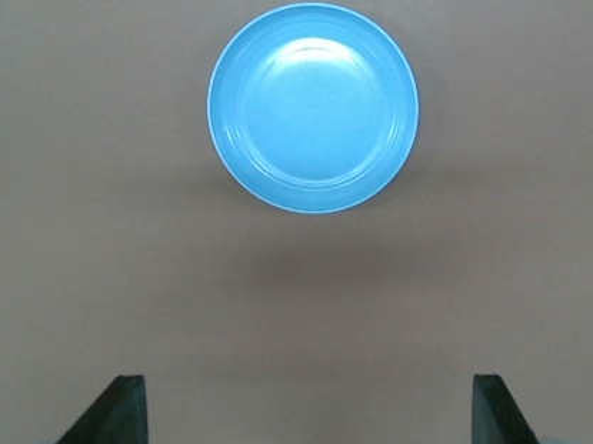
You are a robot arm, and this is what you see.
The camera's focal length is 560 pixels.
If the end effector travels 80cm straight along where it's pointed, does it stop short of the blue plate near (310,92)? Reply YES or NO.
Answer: NO.
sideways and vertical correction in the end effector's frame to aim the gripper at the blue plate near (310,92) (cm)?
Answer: Move the gripper 2.4cm left and 11.2cm up.
